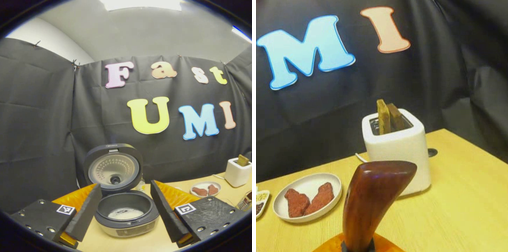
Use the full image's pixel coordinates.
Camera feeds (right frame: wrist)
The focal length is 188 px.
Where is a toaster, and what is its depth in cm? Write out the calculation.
Position in the image: (397, 145)
Edge pixels: (369, 158), (426, 145)
Apparent size = √((426 − 369)² + (158 − 145)²) = 58 px
Actual size ≈ 11.0 cm
Distance = focal length × actual size ÷ apparent size = 188 × 11.0 ÷ 58 = 35.7 cm
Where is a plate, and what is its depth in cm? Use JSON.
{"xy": [305, 184], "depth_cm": 55.9}
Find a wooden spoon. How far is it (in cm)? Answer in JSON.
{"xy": [371, 198], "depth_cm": 8.8}
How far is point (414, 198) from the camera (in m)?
0.377
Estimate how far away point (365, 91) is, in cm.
75.4
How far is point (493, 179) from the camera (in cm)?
33.5
